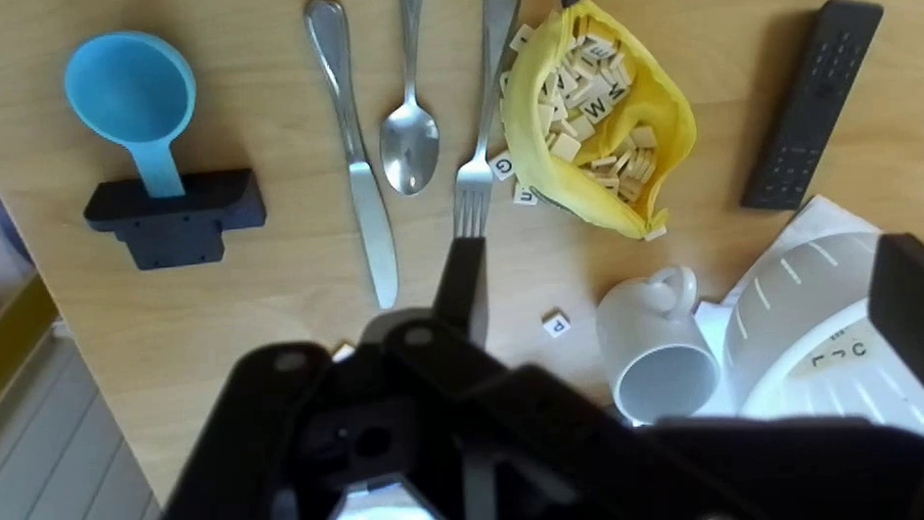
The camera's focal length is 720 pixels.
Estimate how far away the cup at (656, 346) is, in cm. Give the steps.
Actual size ≈ 7.8 cm
Endpoints: (603, 360), (702, 335)
Apparent size = sqrt((702 - 603)^2 + (360 - 335)^2) = 102 px
Depth = focal length * actual size / apparent size = 720 * 7.8 / 102 = 55.1 cm
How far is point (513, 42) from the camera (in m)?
0.492
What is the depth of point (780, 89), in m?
0.549
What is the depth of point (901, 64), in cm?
55.6
